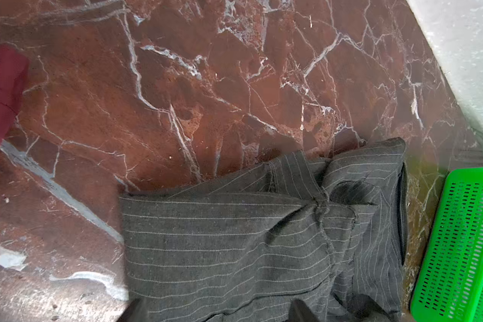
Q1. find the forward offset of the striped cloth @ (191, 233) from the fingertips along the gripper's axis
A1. The striped cloth @ (191, 233) is 10.0 centimeters ahead.

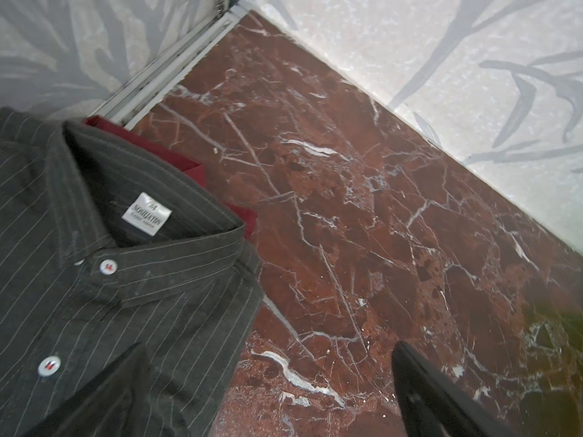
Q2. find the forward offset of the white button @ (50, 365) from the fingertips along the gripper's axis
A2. The white button @ (50, 365) is 5.4 centimeters ahead.

